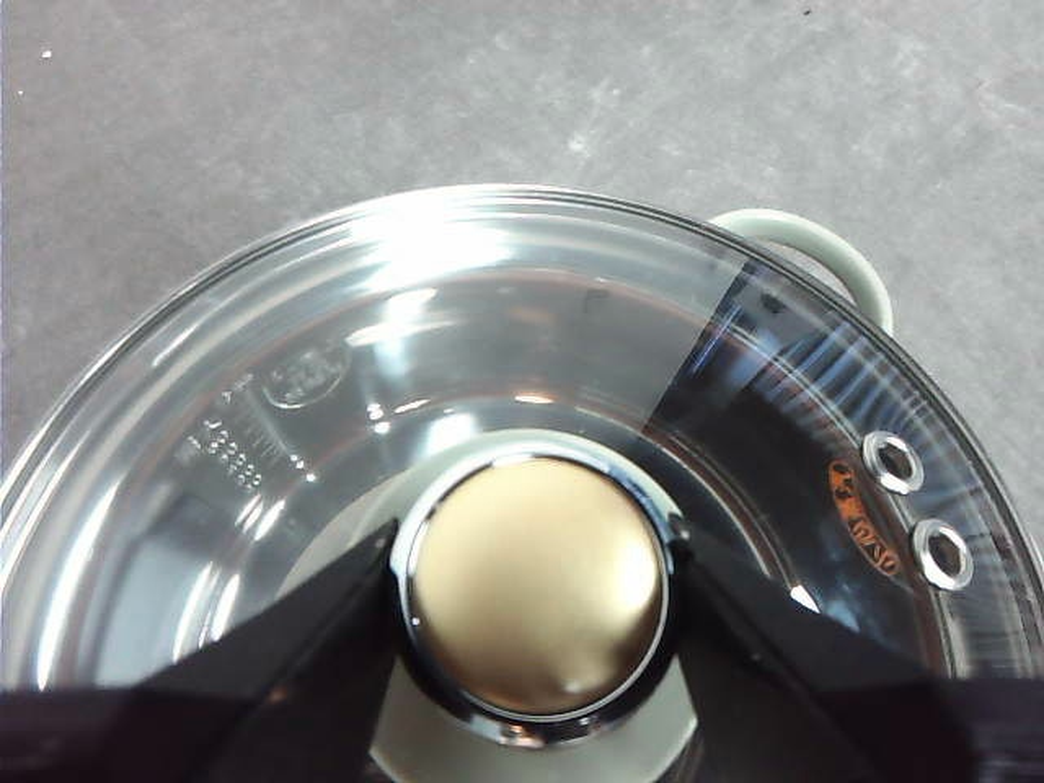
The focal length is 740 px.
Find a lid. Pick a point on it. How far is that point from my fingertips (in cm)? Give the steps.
Where the fingertips would meet: at (533, 542), depth ≈ 13.3 cm
Lid: at (216, 460), depth ≈ 20.3 cm
Ahead = object depth − fingertip depth = 20.3 − 13.3 = 7.0 cm
Right of the fingertips ≈ -8.7 cm
Down from the fingertips ≈ -0.8 cm
Straight-line distance = √(ahead² + right² + down²) = √(7.0² + (-8.7)² + (-0.8)²) = 11.2 cm
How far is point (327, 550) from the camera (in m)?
0.18
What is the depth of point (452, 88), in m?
0.41
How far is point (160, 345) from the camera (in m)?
0.19
